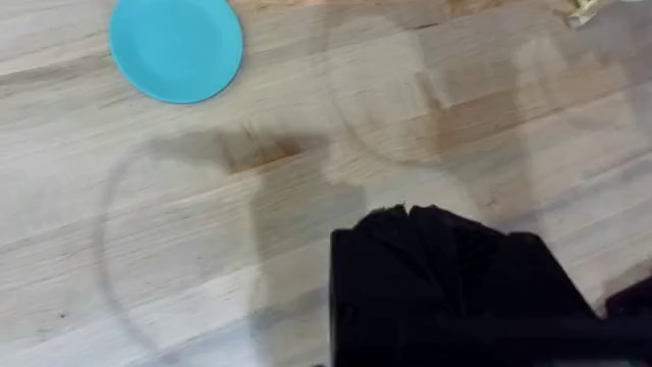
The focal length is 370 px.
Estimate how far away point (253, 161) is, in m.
0.365
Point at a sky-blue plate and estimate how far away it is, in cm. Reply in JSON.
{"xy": [175, 48], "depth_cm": 34.2}
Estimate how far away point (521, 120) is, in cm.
43.3
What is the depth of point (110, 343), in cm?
33.9
